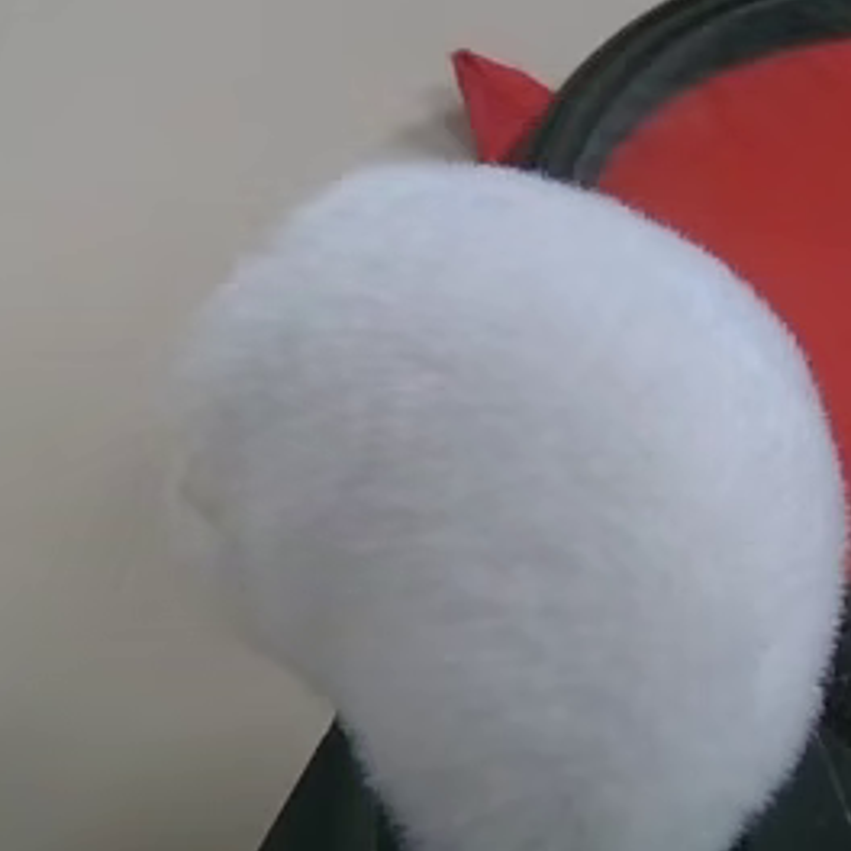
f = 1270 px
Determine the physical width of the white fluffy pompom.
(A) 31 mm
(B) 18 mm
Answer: A
